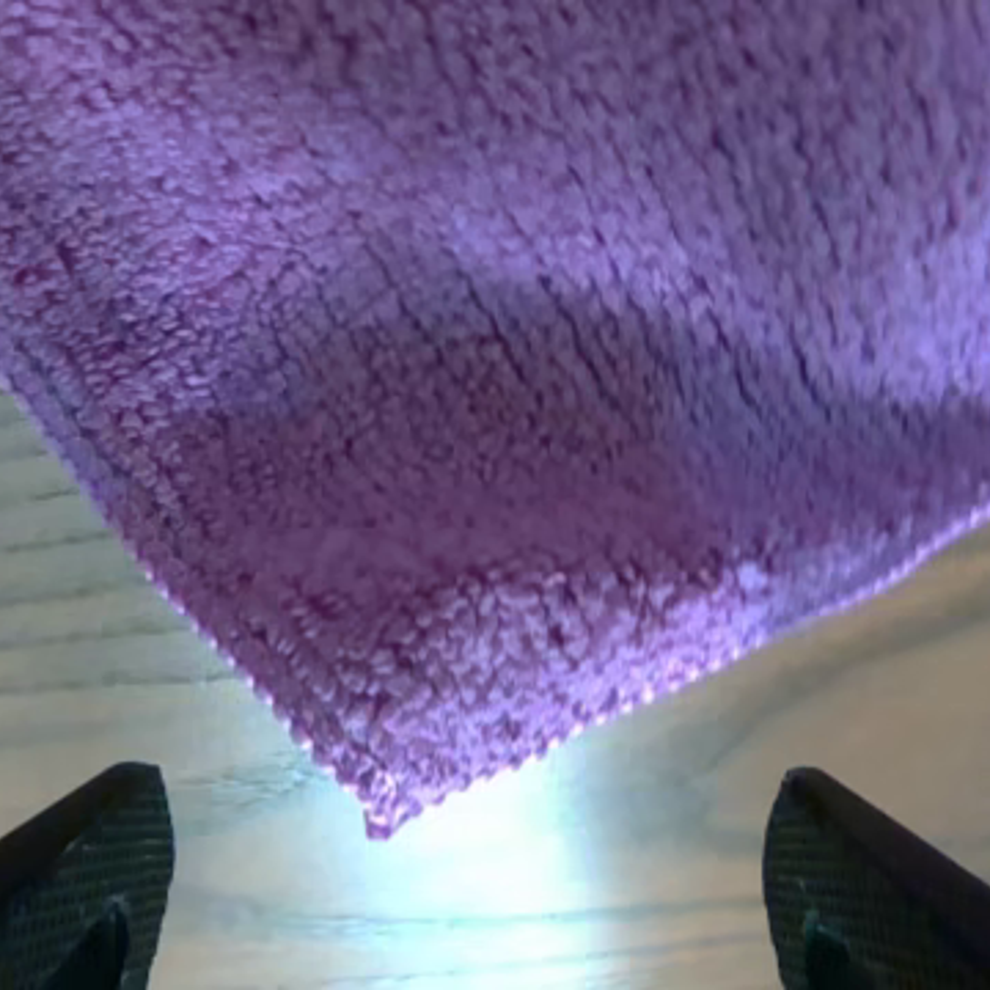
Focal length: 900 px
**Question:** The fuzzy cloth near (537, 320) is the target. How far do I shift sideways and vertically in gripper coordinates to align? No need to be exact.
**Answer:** right by 1 centimetre, then up by 5 centimetres

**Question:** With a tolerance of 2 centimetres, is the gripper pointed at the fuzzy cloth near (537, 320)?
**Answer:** no

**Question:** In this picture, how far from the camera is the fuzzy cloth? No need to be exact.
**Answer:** 10 centimetres

